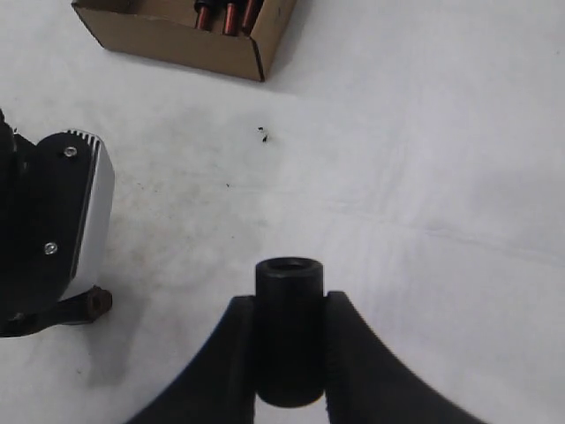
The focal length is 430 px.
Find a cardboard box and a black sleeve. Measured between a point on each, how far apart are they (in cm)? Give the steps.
Cardboard box: at (189, 39), depth: about 30.8 cm
Black sleeve: at (289, 326), depth: about 10.4 cm
Gap in the image plane: about 15.6 cm
Depth gap = 30.8 - 10.4 = 20.4 cm
Distance = sqrt(gap in the image plane^2 + depth gap^2) = sqrt(15.6^2 + 20.4^2) = 25.7 cm
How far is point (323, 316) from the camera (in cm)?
10.6
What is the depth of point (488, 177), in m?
0.289
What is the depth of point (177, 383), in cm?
7.8
